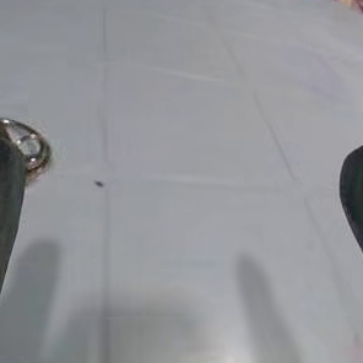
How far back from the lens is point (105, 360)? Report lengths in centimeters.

About 16.2 centimeters

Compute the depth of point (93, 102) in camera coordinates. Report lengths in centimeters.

About 27.9 centimeters

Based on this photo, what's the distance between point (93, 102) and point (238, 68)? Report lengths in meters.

About 0.160 meters

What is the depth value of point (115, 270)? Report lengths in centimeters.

About 19.2 centimeters

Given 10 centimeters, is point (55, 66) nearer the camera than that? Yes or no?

No

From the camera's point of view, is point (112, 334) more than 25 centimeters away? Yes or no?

No

